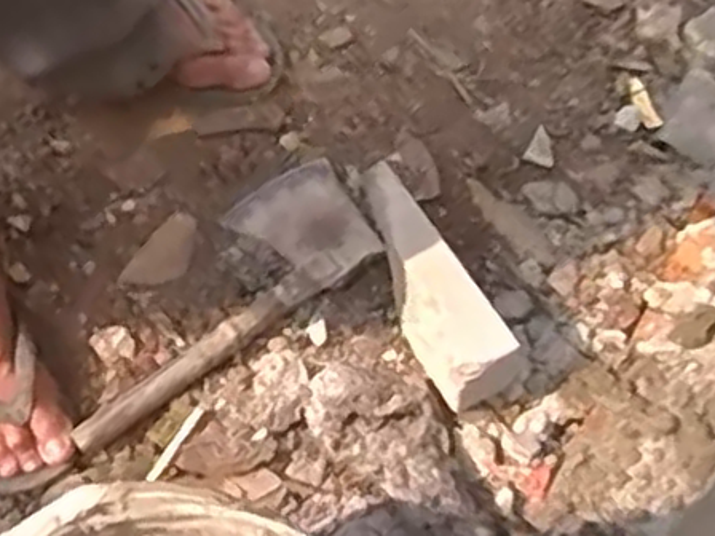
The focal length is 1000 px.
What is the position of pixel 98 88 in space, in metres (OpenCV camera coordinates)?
(-0.231, -0.160, 0.886)

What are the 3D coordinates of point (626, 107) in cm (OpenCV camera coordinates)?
(24.5, -14.6, 92.2)

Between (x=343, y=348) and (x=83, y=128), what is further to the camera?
(x=83, y=128)

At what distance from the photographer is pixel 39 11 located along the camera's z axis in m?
0.74

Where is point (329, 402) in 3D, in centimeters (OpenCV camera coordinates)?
(-2.2, 10.6, 79.0)

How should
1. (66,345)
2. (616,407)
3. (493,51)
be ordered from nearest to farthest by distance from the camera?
(616,407) → (66,345) → (493,51)

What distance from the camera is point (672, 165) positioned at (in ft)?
2.92

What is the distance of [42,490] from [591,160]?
546 mm

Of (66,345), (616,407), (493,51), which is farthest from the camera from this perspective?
(493,51)

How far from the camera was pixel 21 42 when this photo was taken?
766 mm

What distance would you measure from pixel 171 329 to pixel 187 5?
0.30 m

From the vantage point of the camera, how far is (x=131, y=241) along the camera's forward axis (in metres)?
0.88

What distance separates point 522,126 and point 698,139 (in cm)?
15.3

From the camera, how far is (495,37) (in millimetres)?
958

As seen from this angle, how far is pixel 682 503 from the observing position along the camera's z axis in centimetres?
72.7

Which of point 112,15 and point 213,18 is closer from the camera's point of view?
point 112,15

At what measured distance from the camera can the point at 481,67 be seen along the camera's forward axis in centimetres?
94.5

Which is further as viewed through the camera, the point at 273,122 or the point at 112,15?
the point at 273,122

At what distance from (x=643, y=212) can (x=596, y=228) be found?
1.77 inches

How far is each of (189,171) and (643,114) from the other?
41.5 cm

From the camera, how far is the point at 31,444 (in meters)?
0.79

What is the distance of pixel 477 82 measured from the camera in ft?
3.07

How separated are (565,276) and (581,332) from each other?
53 mm
